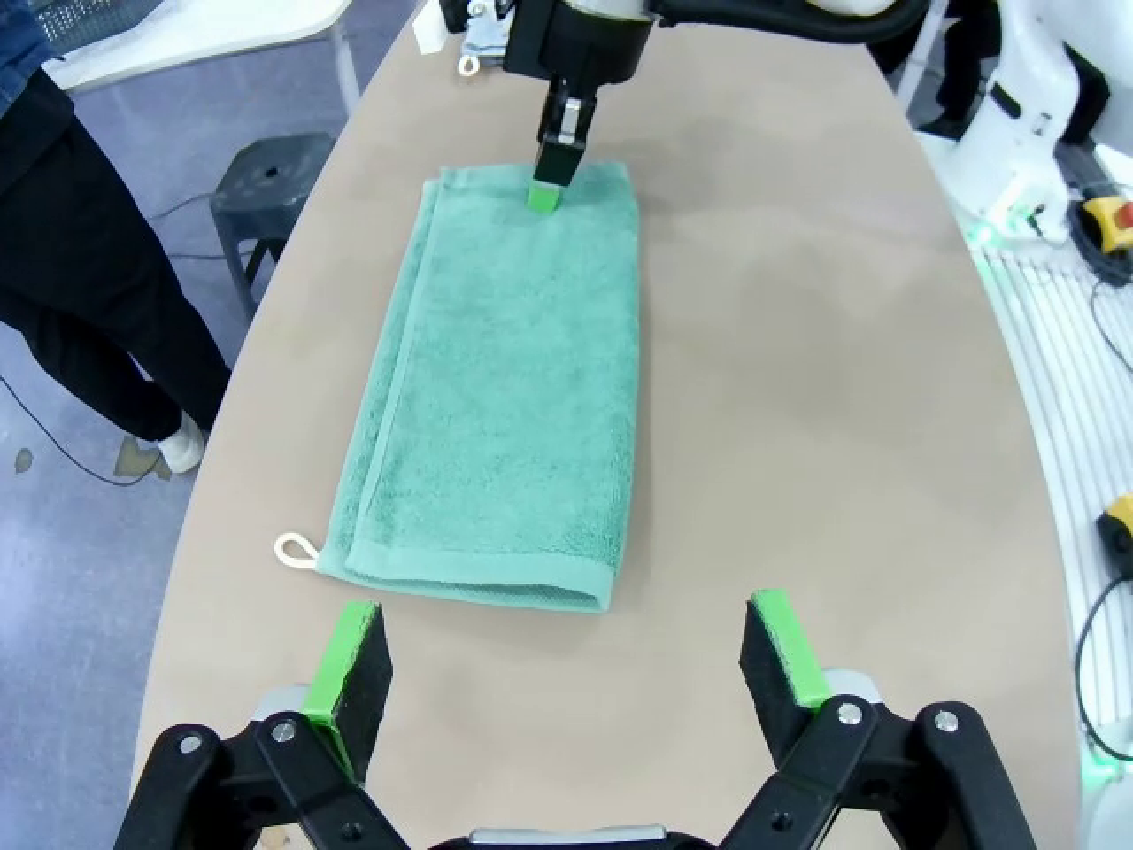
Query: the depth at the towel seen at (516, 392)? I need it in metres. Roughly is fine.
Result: 0.41 metres
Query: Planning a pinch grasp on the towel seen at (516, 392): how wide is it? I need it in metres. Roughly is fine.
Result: 0.18 metres
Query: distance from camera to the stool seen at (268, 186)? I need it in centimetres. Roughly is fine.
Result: 122 centimetres
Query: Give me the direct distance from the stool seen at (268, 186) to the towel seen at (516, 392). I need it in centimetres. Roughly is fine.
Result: 113 centimetres
